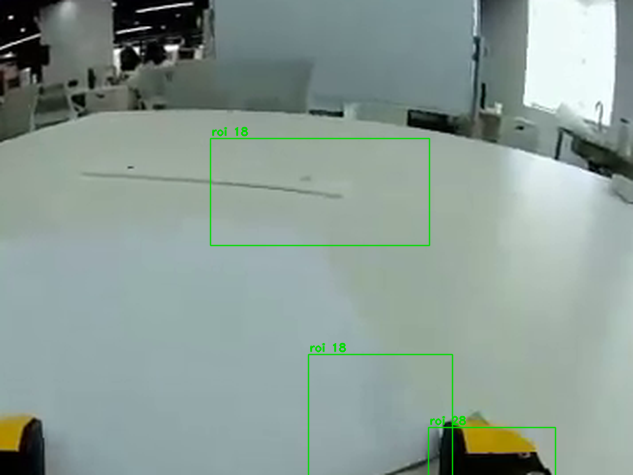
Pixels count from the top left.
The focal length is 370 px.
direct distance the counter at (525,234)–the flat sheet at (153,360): 328 mm
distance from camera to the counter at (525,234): 318 mm
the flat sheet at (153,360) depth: 138 mm
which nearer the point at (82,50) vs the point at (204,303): the point at (204,303)
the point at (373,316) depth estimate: 185 mm
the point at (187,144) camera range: 515 mm
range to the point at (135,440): 101 mm
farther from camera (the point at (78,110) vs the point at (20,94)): the point at (78,110)
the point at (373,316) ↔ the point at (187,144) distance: 433 mm
